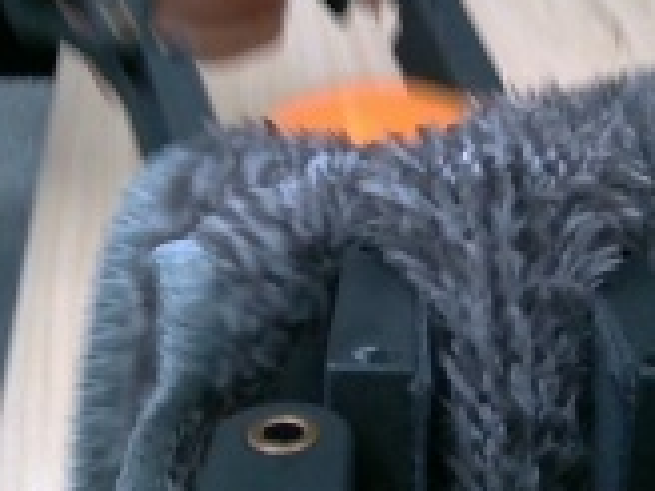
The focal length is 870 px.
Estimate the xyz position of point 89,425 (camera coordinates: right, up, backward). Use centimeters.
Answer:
(-2.6, -2.0, -10.1)

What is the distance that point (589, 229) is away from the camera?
83 mm

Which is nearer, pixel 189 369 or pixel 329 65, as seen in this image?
pixel 189 369

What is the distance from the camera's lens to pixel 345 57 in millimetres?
407

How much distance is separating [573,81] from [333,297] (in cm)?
31.6

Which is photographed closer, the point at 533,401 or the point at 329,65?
the point at 533,401

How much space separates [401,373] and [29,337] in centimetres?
25.0

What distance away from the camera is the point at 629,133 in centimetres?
8.7

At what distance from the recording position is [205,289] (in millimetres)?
84

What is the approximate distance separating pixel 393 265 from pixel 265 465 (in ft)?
0.088

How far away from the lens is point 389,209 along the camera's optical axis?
8.6 centimetres

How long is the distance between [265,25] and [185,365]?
180 millimetres

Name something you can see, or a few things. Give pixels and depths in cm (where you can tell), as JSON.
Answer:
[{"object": "orange toy", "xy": [361, 113]}, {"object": "grey cover", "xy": [493, 213], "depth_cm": 8.3}]

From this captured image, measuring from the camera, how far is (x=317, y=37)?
1.383 ft

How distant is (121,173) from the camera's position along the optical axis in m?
0.360

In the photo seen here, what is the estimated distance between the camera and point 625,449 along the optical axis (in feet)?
0.234

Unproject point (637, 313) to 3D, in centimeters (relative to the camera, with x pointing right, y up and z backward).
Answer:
(2.9, -0.6, -7.8)

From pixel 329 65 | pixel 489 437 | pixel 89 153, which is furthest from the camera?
pixel 329 65
